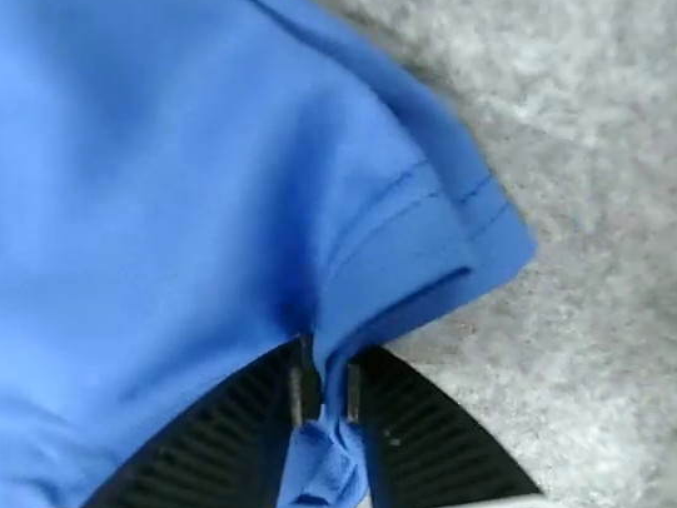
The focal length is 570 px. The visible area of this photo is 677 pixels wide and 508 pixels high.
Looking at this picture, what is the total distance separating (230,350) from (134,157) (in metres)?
0.054

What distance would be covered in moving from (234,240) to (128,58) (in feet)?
0.146

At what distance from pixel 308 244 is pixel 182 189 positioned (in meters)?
0.031

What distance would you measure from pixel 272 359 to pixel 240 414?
1.8cm

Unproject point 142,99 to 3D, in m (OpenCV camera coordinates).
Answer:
(-0.042, -0.033, 0.124)

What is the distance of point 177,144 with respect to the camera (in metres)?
0.125

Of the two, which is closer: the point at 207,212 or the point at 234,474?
the point at 234,474

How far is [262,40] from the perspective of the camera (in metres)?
0.115

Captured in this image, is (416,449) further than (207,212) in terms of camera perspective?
No

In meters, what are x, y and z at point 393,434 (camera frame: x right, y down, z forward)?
(0.009, 0.030, 0.094)

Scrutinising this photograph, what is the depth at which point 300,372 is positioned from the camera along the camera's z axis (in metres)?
0.120

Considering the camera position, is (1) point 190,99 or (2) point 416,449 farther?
(1) point 190,99

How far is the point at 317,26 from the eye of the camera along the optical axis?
0.116 metres

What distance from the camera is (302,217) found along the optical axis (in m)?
0.131

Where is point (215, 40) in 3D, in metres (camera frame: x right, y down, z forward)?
(-0.025, -0.044, 0.117)

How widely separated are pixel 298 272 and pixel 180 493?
0.061m

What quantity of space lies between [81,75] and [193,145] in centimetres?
2.6

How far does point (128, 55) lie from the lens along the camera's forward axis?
0.119 meters

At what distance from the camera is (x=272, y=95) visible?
0.387 ft

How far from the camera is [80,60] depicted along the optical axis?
119mm

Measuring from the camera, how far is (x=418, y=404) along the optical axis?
10.3cm
